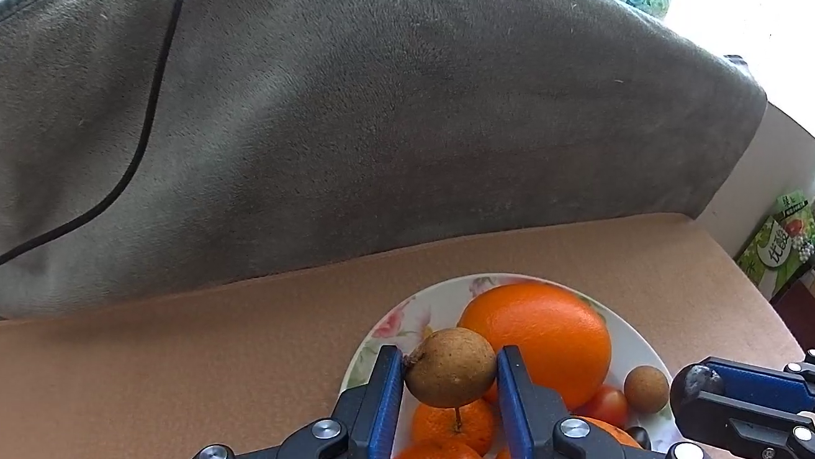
| width of the small tan round fruit at [452, 368] | 2.5 centimetres. |
| the grey blanket at [362, 90] to the small tan round fruit at [452, 368] straight line | 11.2 centimetres. |
